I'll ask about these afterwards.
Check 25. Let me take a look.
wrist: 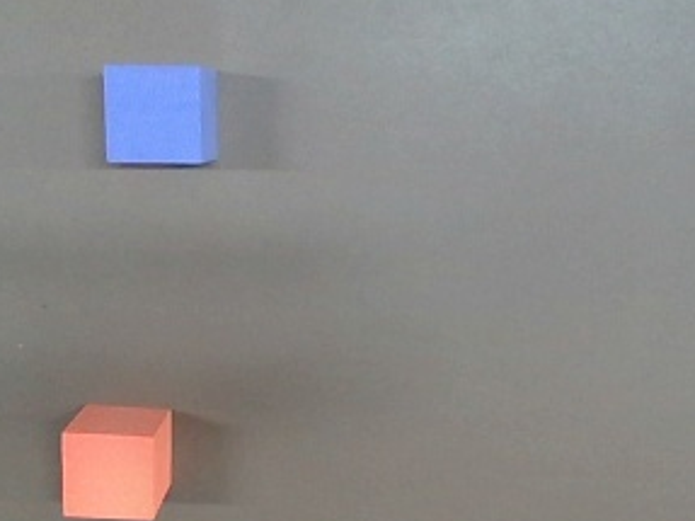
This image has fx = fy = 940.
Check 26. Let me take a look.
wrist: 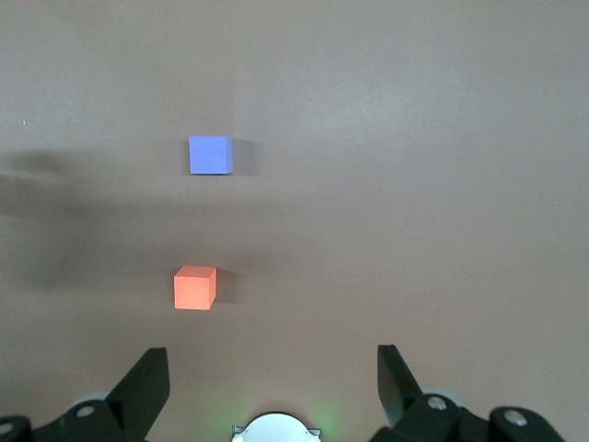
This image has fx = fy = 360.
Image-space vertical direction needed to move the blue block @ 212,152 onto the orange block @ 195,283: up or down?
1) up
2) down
2
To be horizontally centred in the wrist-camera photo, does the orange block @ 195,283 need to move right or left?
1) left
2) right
2
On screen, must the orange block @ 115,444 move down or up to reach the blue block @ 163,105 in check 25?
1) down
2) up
2
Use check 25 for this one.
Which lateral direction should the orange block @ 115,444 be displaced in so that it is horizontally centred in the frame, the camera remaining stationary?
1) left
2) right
2
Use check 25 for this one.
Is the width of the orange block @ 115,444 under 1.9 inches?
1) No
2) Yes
1
